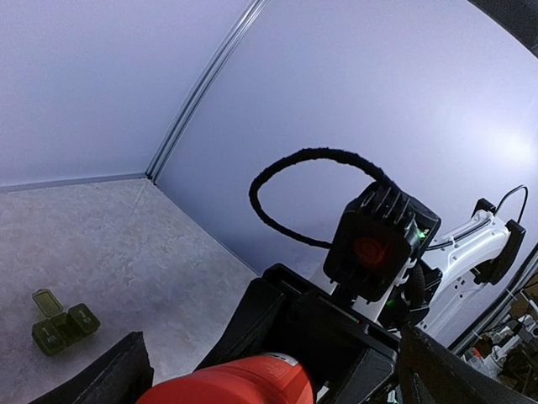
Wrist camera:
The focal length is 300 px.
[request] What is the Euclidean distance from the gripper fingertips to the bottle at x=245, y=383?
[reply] 2.0 cm
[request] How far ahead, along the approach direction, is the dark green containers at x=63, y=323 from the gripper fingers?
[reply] 12.6 cm
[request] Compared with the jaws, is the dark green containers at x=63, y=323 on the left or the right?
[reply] left
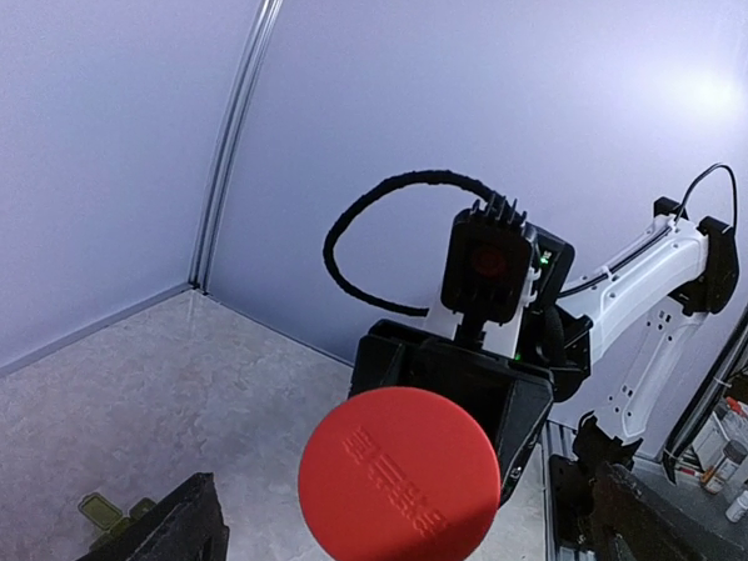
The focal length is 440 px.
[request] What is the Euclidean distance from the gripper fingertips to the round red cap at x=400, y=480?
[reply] 0.7 cm
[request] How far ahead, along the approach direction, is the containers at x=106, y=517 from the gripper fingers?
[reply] 11.3 cm
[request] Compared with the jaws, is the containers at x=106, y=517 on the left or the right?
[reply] left
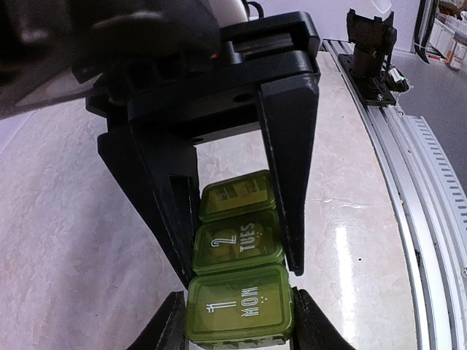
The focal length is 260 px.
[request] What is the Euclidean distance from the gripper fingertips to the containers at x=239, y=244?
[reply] 2.4 cm
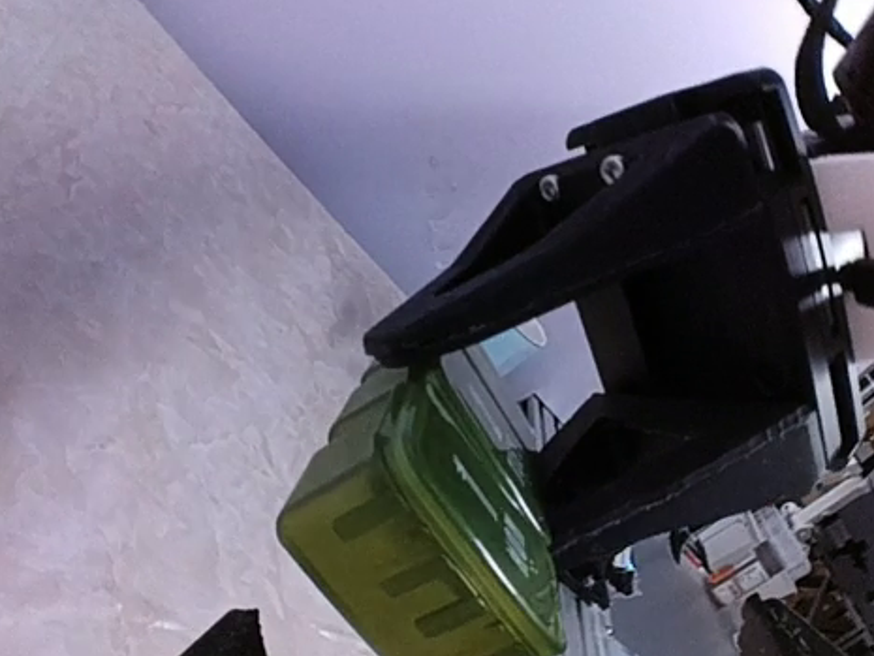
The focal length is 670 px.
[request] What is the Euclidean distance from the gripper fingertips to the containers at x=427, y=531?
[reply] 3.0 cm
